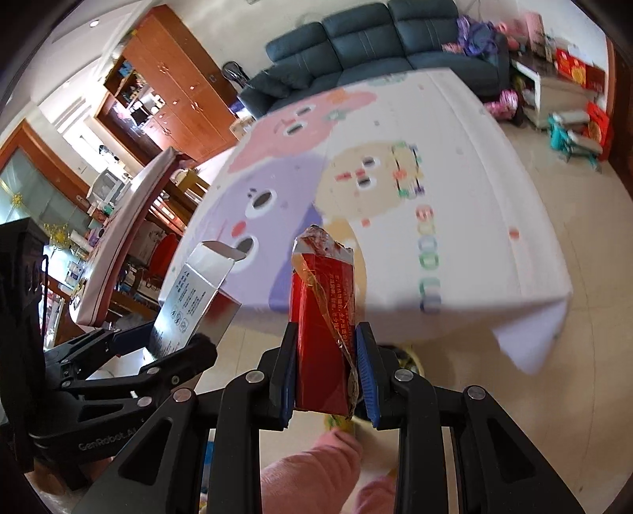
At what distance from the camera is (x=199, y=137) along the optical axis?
8.047ft

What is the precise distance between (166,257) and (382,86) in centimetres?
157.6

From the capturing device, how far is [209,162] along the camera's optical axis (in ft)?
8.922

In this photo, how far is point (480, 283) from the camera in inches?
7.54

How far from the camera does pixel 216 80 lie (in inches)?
72.56

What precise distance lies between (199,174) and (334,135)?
3011 mm

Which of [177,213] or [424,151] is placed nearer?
[424,151]

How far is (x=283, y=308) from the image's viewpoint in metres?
0.273

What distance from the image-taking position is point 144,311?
1130 mm

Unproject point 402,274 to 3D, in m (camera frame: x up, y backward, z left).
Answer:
(-0.002, -0.229, -0.073)

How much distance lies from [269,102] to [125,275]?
174.7 cm

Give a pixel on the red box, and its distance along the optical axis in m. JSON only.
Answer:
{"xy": [321, 332], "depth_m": 0.102}

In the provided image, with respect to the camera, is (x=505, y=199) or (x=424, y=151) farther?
(x=424, y=151)

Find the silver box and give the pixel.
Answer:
[198, 293]

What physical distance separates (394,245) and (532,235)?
15.7 cm

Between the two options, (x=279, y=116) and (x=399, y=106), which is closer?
(x=399, y=106)

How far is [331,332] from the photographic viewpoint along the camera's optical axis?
0.103 meters

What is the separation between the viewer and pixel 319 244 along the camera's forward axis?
0.121 meters

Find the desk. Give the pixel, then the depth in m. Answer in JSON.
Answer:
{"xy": [495, 222], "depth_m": 0.210}

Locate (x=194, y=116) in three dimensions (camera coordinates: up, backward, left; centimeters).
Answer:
(187.3, -216.2, 160.1)
